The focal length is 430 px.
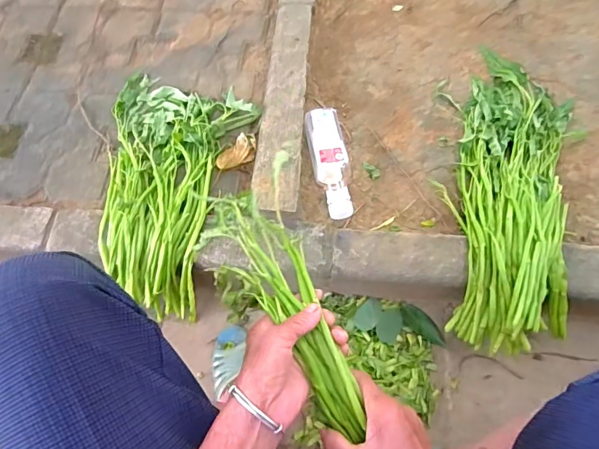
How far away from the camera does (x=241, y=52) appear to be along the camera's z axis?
3.054ft

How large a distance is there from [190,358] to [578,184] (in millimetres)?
746

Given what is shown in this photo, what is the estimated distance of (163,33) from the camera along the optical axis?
3.146ft

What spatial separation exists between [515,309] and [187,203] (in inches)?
21.35

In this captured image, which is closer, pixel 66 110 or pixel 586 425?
pixel 586 425

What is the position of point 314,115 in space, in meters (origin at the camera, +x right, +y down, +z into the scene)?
(0.026, -0.198, 0.776)

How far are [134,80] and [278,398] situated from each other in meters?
0.79

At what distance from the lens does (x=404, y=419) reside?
34.8 centimetres

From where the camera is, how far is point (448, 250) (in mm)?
702

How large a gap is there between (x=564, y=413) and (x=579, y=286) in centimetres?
34.3

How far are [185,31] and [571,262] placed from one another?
2.904 feet

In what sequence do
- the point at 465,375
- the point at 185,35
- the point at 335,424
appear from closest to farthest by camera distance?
the point at 335,424 < the point at 465,375 < the point at 185,35

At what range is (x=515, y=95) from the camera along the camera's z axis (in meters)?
0.83

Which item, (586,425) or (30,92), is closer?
(586,425)

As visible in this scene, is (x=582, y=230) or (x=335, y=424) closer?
(x=335, y=424)

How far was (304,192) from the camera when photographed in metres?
0.78

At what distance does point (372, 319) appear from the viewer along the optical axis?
0.76 m

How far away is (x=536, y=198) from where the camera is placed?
0.69 metres

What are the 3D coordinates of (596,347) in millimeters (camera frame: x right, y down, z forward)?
(512, 213, 756)

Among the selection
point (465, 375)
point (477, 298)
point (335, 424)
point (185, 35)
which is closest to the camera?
point (335, 424)

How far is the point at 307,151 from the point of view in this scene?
0.80m

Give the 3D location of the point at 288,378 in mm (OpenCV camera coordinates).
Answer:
(-10, 128, 355)

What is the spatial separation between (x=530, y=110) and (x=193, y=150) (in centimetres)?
63.1
